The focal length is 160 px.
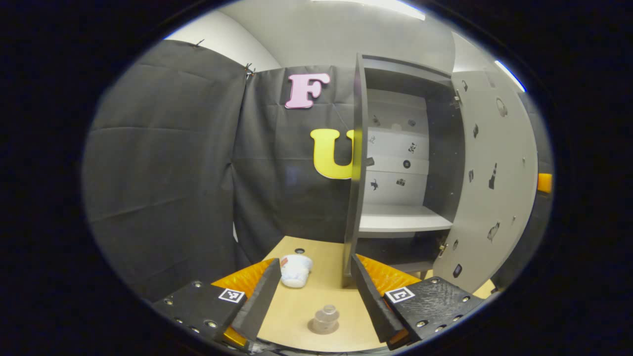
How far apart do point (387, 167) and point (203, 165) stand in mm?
923

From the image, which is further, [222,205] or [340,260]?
[222,205]

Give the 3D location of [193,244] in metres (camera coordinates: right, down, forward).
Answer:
(-0.645, 0.380, 0.584)

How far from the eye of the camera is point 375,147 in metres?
0.658

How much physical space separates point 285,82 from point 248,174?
0.753m

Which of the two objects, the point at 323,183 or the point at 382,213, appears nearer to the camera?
the point at 382,213

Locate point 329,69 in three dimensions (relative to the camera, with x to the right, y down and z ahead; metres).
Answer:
(0.093, -0.867, 0.831)

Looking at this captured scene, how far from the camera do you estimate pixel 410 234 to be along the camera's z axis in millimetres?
663

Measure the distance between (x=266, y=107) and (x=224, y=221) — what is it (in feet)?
2.820

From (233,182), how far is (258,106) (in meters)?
0.593

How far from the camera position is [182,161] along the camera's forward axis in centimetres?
55.8

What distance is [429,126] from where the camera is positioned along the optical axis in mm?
573

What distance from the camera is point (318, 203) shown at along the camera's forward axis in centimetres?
90.2

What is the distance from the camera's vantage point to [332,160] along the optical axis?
0.859 meters

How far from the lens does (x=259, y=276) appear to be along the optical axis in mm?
102

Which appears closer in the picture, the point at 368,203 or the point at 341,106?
the point at 368,203

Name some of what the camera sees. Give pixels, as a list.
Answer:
- coaster [316,327]

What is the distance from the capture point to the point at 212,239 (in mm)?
710
